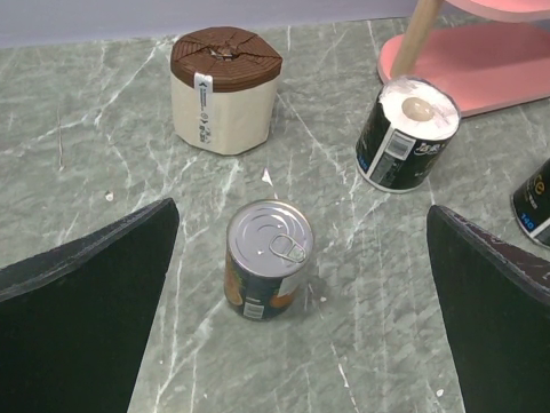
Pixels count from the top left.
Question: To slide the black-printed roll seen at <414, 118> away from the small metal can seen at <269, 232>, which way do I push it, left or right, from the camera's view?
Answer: Right

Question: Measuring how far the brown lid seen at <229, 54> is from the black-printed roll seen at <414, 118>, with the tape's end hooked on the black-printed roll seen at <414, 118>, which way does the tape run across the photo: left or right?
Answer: Left

